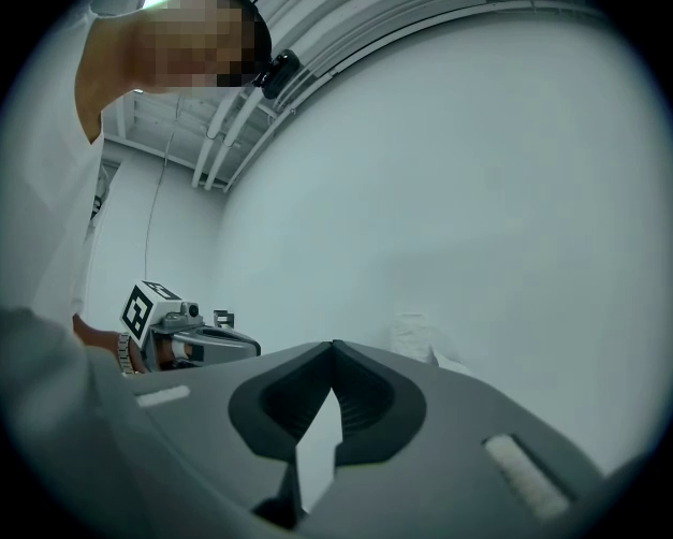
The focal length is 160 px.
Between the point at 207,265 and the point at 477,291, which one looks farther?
the point at 207,265

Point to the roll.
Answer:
(412,334)

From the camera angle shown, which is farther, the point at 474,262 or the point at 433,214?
the point at 433,214

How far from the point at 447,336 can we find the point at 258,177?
1.501 metres

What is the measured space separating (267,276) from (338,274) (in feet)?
1.368

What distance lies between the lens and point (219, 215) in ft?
6.232

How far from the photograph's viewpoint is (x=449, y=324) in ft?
0.856

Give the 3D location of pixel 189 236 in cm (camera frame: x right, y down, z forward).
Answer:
(-183.7, -40.7, 159.7)

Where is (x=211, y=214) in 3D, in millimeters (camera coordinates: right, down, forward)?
(-1690, -750, 1823)

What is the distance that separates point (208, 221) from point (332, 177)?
6.965 ft

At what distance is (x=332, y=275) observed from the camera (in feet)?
1.521

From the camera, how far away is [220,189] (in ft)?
6.298

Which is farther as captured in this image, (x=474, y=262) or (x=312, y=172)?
(x=312, y=172)

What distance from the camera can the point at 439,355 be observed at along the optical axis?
25.5 centimetres

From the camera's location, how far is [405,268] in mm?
335

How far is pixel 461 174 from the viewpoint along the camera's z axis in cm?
27.5

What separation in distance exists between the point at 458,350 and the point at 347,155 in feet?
2.125

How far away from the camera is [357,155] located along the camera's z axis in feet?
1.569
